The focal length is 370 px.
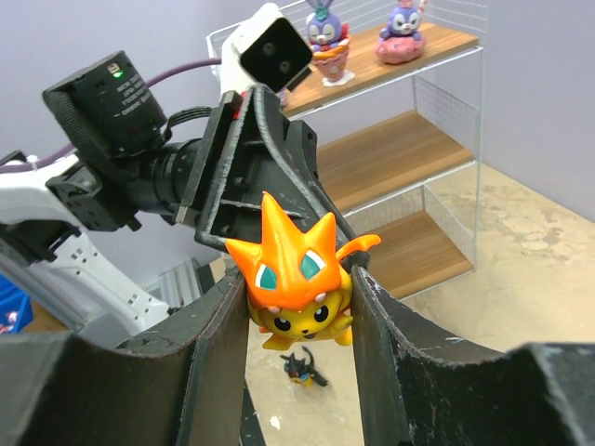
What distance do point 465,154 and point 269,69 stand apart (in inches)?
14.84

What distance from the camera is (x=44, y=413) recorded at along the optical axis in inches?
1.37

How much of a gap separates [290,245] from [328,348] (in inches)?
22.25

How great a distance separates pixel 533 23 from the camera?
2.014ft

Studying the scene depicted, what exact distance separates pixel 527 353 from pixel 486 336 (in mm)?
629

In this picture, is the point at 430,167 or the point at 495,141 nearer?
the point at 430,167

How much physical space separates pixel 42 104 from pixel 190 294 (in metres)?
0.46

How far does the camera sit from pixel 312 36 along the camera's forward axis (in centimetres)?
39.1

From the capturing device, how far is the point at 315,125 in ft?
2.81

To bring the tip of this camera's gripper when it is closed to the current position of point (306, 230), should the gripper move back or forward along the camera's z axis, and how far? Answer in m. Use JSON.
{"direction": "forward", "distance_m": 0.039}

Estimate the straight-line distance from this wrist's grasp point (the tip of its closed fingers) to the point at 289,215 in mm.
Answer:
51

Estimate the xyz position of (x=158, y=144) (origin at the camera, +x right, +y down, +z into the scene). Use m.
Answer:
(-0.108, -0.062, 0.267)

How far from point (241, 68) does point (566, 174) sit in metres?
0.70

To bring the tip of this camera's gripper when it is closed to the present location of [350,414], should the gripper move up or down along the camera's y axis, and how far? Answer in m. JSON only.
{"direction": "down", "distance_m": 0.266}

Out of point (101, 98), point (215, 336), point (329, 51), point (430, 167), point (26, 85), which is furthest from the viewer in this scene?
point (26, 85)

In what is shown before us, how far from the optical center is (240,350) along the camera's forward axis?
115mm

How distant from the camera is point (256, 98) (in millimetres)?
216

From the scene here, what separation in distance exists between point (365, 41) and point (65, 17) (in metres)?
0.47

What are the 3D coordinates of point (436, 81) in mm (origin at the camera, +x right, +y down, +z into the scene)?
(330, -370, 910)

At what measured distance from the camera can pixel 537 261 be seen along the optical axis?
2.142ft

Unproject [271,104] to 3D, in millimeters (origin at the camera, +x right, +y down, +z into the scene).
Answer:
(-20, -76, 222)

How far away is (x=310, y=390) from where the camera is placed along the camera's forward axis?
23.67 inches

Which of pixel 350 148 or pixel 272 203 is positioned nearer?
pixel 272 203

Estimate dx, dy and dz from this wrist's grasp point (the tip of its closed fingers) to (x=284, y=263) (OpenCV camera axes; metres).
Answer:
(-0.005, -0.007, -0.030)

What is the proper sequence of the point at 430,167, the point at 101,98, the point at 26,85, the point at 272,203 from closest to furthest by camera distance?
the point at 272,203
the point at 101,98
the point at 430,167
the point at 26,85

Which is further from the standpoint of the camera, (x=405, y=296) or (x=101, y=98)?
(x=405, y=296)

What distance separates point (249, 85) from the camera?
239 mm
